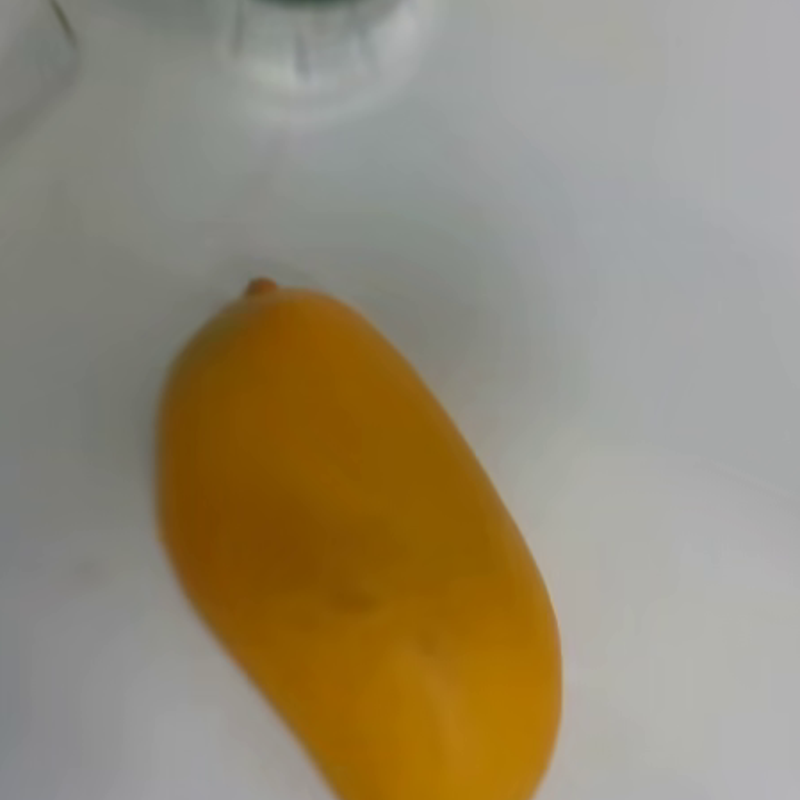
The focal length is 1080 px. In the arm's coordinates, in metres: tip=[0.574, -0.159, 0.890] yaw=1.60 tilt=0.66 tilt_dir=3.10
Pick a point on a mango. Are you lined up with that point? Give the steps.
Mango: at (357, 553)
Going straight down, the gripper lands at: (338, 681)
Error right in the image ≈ 0.003 m
Error up in the image ≈ 0.022 m
Image right, in the arm's axes = (cos(yaw), sin(yaw)) = (cos(1.60), sin(1.60)) = (-0.029, 1.000)
Image up, in the arm's axes = (-sin(yaw), cos(yaw)) = (-1.000, -0.029)
Move = error right × image right + error up × image up = 0.003 × (-0.029, 1.000) + 0.022 × (-1.000, -0.029) = (-0.022, 0.002) m
New position = tip + move = (0.574, -0.159) + (-0.022, 0.002) = (0.552, -0.157) m
Length of the move = √((-0.022)² + 0.002²) = 0.022 m
Lined up (within 0.02 m)? 0.022 ≥ 0.02, so no
